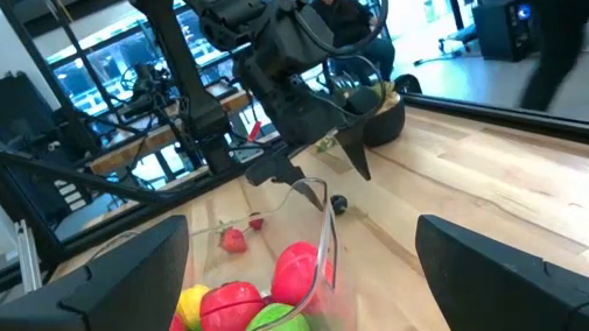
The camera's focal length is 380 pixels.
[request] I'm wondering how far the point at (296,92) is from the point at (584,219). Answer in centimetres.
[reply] 28.8
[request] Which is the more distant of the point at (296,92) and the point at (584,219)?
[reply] point at (296,92)
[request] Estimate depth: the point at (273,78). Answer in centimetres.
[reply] 42.3
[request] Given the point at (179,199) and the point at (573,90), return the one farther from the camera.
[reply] point at (573,90)
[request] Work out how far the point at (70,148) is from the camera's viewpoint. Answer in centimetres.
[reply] 187.6
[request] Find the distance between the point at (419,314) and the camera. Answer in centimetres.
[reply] 29.8
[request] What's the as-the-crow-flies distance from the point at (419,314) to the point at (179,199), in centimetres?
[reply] 54.4
